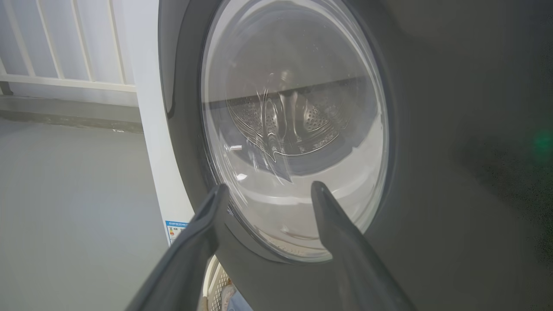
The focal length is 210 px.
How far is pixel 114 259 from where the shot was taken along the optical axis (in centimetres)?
55.8

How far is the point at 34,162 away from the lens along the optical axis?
34.08 inches

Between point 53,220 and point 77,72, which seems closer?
point 53,220

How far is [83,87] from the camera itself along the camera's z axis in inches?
44.25

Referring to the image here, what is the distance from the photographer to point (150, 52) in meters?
0.36

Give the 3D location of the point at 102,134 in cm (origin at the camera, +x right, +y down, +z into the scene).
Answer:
(-93.2, -8.6, 113.9)

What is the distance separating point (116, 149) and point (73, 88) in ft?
1.76

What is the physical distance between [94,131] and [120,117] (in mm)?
155

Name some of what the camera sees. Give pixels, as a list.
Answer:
- large round washing machine door (432,129)

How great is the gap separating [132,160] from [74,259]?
20.07 inches

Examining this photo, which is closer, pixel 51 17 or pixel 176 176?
pixel 176 176

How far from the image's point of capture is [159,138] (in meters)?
0.44

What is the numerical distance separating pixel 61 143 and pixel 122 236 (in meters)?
0.77

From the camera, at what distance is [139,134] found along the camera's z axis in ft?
3.81

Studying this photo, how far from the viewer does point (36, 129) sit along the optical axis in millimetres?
1095

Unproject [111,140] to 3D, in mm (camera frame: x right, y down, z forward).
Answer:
(-845, -51, 1097)

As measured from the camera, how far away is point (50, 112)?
3.627 feet

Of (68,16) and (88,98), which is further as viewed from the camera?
(88,98)
